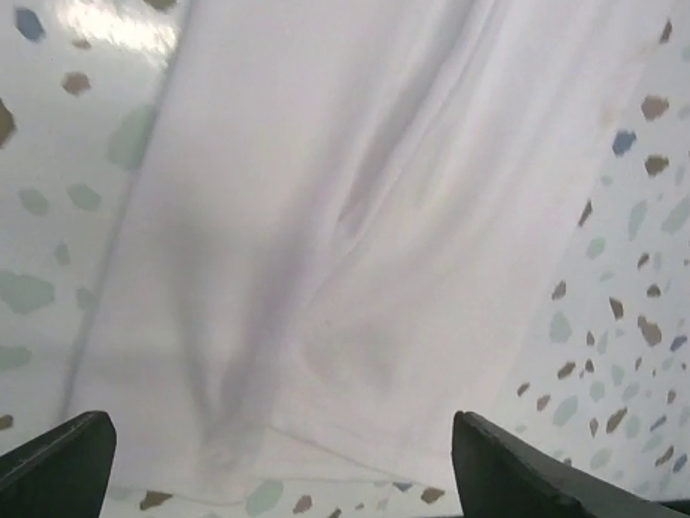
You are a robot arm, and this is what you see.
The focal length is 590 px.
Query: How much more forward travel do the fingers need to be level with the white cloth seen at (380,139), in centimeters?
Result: 14.1 centimeters.
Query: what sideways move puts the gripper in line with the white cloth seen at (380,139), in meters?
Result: Right 0.038 meters.
